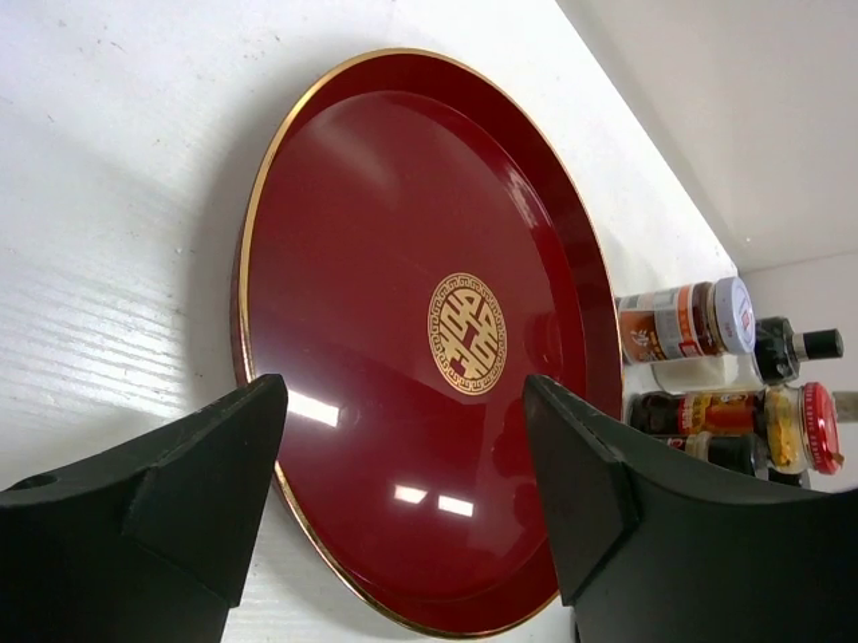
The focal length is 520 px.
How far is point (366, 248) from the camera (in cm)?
25.3
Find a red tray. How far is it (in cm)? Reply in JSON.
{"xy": [421, 268], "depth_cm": 27.9}
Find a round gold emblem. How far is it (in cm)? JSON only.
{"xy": [465, 318], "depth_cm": 30.0}
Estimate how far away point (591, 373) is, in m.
0.390
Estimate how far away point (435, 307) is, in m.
0.283
